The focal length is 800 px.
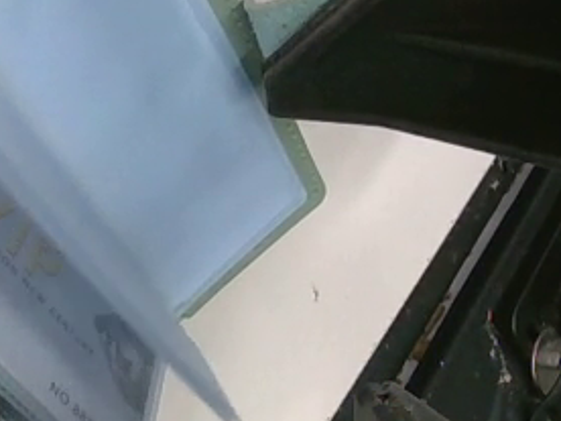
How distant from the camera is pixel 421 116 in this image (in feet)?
0.614

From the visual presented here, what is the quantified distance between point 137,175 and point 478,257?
0.182m

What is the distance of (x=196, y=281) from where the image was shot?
21.2 cm

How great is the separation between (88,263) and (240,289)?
2.99 inches

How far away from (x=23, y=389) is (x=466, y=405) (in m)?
0.219

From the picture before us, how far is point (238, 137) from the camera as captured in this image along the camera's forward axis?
216 mm

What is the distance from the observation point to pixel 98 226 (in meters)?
0.186

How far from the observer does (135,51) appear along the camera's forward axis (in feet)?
0.640

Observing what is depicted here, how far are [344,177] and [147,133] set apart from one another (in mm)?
91

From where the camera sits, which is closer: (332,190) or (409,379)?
(332,190)

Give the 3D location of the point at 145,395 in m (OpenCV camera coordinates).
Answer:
(-0.030, 0.041, 0.170)

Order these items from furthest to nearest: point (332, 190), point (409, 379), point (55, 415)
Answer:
point (409, 379), point (332, 190), point (55, 415)

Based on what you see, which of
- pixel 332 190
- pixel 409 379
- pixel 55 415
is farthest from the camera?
pixel 409 379

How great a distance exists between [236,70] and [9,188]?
81 millimetres

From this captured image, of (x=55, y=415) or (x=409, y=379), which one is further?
(x=409, y=379)

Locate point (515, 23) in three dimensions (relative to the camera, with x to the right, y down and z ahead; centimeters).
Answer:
(4.6, -3.6, 16.5)

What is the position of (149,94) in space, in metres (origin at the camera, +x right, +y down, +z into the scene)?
(-0.032, -0.028, 0.198)

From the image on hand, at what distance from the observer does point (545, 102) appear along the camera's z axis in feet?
0.576

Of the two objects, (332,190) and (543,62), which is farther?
(332,190)

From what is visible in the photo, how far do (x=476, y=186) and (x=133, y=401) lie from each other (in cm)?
20.4

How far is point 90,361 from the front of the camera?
15.7 cm

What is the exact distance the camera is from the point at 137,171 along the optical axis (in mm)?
196

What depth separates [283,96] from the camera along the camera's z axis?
0.196 m
